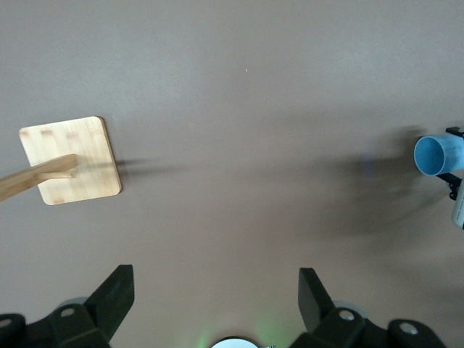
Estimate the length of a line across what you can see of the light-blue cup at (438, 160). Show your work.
Real size ≈ 7.4 cm
Edge pixels: (438, 135), (438, 174)
Size in the image = 174 − 135 = 39 px
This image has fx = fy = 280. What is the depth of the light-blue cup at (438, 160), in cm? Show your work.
Depth = focal length × real size / size in the image = 280 × 7.4 / 39 = 53.1 cm
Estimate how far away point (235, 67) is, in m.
0.526
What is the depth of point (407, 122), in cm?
56.7
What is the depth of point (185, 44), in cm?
51.2
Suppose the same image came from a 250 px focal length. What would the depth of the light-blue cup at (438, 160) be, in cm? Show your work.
Depth = focal length × real size / size in the image = 250 × 7.4 / 39 = 47.4 cm
